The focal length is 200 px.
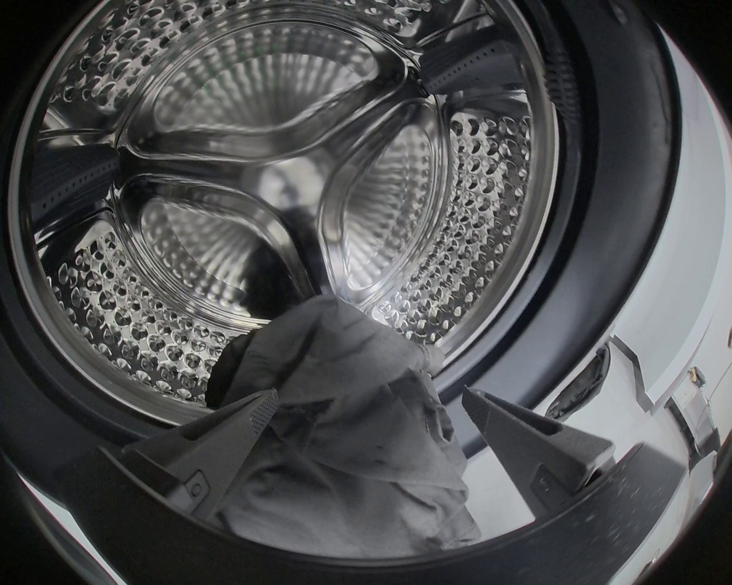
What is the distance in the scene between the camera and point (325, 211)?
0.835 feet

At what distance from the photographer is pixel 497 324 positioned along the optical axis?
0.139 metres

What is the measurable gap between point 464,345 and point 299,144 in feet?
0.901

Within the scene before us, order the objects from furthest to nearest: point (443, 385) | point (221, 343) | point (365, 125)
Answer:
point (221, 343)
point (365, 125)
point (443, 385)

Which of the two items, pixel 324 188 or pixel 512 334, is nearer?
pixel 512 334

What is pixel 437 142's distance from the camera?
0.879 feet

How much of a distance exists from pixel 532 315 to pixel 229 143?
0.339 m

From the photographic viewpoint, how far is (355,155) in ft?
0.739

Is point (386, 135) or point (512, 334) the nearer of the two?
point (512, 334)

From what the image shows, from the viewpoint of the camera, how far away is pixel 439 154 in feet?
0.918

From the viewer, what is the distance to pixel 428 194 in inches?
12.69

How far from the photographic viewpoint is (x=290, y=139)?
0.186 m

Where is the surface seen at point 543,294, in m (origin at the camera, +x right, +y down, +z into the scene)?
(0.123, 0.002, 0.108)

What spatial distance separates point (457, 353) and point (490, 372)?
0.033 meters

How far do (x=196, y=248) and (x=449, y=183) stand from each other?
0.409 meters

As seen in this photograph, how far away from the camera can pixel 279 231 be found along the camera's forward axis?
250 mm

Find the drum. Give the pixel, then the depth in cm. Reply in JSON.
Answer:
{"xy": [267, 152], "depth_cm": 18.5}

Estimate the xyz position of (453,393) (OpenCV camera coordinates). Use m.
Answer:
(0.073, 0.086, 0.146)
